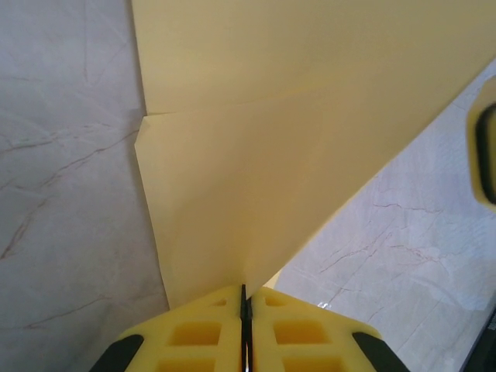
For the tool tip to get to the yellow paper at (256, 155), move it 0.1 in right, 1.5 in up and 1.1 in forward.
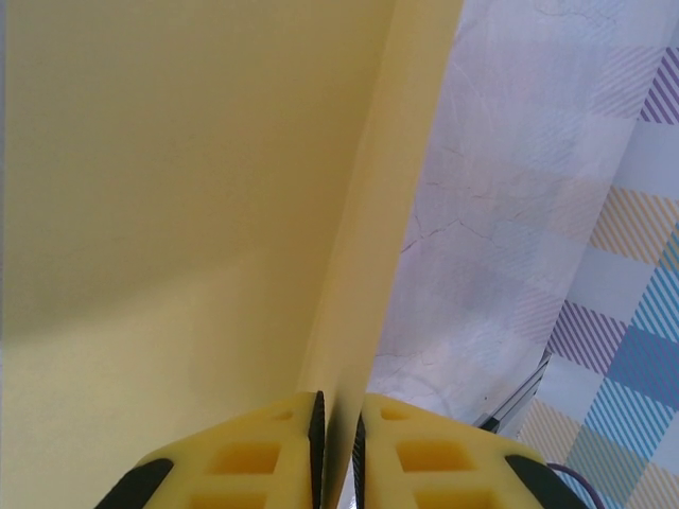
For the tool tip to get to the paper at (191, 212), move it 1.5 in left, 1.4 in up and 1.4 in forward.
